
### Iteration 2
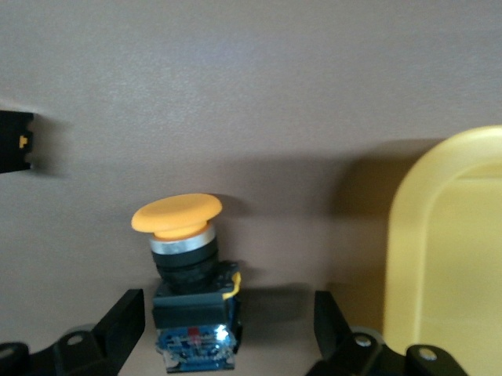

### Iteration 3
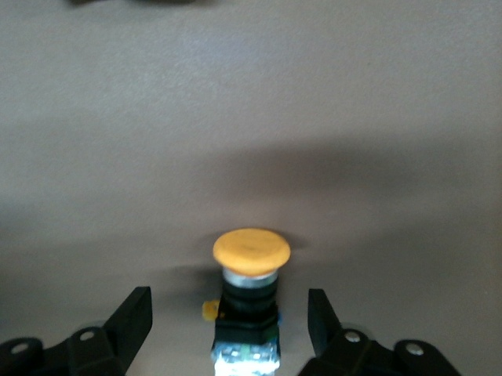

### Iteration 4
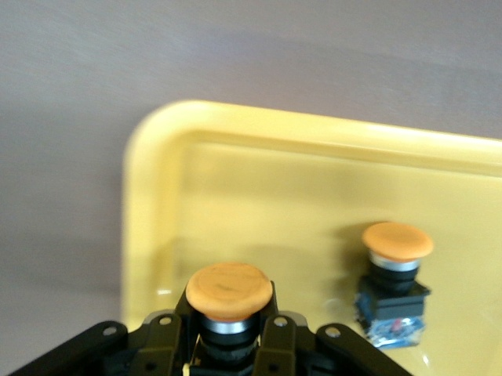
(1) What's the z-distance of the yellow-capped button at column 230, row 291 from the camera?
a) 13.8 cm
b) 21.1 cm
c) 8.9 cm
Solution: a)
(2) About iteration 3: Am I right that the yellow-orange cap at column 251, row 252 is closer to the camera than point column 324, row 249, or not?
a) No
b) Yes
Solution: b)
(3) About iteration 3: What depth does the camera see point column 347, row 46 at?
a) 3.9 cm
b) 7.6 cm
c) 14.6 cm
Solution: c)
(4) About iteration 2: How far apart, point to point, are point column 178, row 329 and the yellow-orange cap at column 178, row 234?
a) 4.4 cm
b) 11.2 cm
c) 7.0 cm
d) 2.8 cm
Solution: a)
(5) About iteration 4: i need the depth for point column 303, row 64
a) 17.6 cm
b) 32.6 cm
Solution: a)
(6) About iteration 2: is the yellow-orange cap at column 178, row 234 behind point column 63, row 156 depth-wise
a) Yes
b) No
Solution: b)
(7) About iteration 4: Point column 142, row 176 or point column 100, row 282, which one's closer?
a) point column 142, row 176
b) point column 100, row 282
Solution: a)
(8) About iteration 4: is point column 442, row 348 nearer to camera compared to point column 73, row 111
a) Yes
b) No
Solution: b)
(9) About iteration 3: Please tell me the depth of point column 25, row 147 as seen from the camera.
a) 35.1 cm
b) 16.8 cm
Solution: b)
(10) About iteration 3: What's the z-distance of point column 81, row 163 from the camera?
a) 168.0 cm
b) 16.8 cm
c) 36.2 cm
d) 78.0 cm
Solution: b)
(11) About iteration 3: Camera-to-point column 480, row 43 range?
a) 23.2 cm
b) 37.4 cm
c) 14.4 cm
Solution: c)
